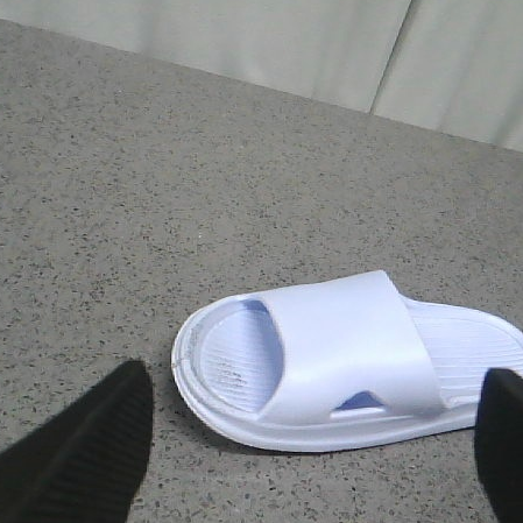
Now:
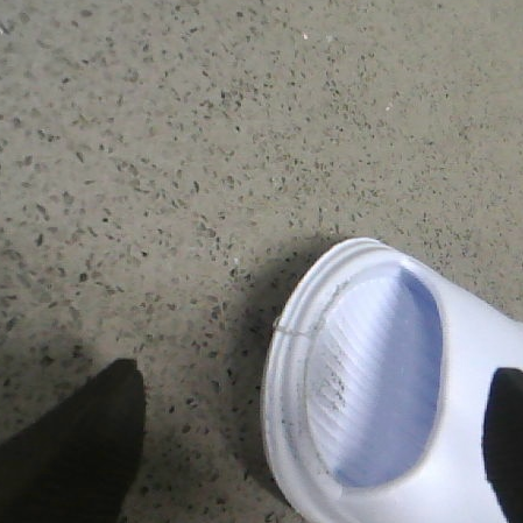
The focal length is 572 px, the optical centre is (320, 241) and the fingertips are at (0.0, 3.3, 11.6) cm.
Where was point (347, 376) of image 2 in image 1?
[239, 369]
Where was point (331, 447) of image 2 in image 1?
[246, 403]
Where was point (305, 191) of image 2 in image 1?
[170, 306]
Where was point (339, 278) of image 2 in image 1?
[192, 326]
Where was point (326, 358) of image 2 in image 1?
[215, 366]
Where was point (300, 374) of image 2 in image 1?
[192, 375]
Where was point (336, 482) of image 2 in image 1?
[252, 413]
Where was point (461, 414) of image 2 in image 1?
[296, 344]
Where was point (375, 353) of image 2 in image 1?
[255, 351]
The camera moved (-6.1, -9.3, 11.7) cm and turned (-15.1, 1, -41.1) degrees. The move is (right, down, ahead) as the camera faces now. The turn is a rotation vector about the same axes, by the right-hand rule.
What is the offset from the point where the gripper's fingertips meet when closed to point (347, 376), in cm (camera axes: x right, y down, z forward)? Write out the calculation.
In image 1: (239, 369)
Lens distortion: small
Without the rotation = (239, 369) rotated by (15.1, -1, 41.1) degrees = (218, 141)
Shift in y = 141 − 376 = -235 px
Pixels from centre = 141 − 241 = -100 px
Depth = (focal length × move down − pixels from centre × move ahead) / shift = (572 × (-9.3) − (-100) × 11.7) / (-235) = (-5319.6 − (-1170)) / (-235) = -4149.6 / (-235) = 17.7 cm
Right of the camera = (x − centre x) × depth / focal length = (347 − 320) × 17.7 / 572 = 0.8 cm
Down from the camera = (y − centre y) × depth / focal length = (376 − 241) × 17.7 / 572 = 4.2 cm
From the fingertips = (right, down, depth) − fingertips = (0.8, 4.2, 17.7) − (0.0, 3.3, 11.6) = (0.8, 0.9, 6.1) cm
Between the fingers? no
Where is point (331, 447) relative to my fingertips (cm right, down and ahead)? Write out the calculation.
In image 1: (246, 403)
Lens distortion: small
Without the rotation = (246, 403) rotated by (15.1, -1, 41.1) degrees = (203, 171)
Shift in y = 171 − 447 = -276 px
Pixels from centre = 171 − 241 = -70 px
Depth = (focal length × move down − pixels from centre × move ahead) / shift = (572 × (-9.3) − (-70) × 11.7) / (-276) = (-5319.6 − (-819)) / (-276) = -4500.6 / (-276) = 16.3 cm
Right of the camera = (x − centre x) × depth / focal length = (331 − 320) × 16.3 / 572 = 0.3 cm
Down from the camera = (y − centre y) × depth / focal length = (447 − 241) × 16.3 / 572 = 5.9 cm
From the fingertips = (right, down, depth) − fingertips = (0.3, 5.9, 16.3) − (0.0, 3.3, 11.6) = (0.3, 2.6, 4.7) cm
Between the fingers? no
